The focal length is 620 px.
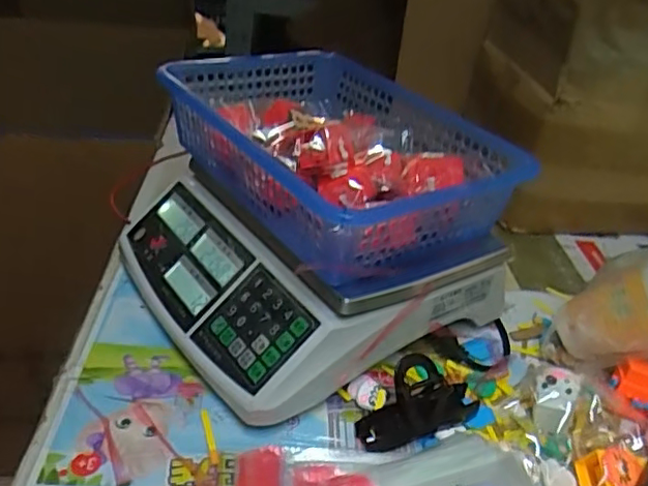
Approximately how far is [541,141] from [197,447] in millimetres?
496

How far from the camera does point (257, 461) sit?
44.9cm

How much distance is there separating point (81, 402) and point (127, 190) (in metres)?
0.425

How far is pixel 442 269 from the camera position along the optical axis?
19.94 inches

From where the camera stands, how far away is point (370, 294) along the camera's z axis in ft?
1.544

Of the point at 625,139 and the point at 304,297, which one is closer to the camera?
the point at 304,297

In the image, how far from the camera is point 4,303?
3.466 ft

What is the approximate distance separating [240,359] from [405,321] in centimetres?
13.6

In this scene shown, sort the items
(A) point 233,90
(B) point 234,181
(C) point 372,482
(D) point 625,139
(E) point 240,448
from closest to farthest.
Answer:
(C) point 372,482, (E) point 240,448, (B) point 234,181, (A) point 233,90, (D) point 625,139

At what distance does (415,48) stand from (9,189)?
0.735 meters

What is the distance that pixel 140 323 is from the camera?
0.553 m

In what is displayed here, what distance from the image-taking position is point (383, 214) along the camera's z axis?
0.411 metres

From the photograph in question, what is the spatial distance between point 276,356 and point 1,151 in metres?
0.597

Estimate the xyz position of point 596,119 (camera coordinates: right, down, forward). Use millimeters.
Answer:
(302, -137, 682)

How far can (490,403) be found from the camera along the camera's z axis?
52.3cm

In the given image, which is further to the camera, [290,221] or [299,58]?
[299,58]

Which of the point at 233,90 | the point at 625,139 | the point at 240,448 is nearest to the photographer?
the point at 240,448

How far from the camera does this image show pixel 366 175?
20.98 inches

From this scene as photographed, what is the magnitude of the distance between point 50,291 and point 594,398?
0.881 m

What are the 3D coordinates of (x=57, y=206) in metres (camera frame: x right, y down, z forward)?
(-0.398, -0.055, 0.921)

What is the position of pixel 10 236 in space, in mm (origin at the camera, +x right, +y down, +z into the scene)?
(-494, -11, 971)

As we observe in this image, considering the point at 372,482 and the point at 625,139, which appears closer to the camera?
the point at 372,482

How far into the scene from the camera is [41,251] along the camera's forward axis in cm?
99.5
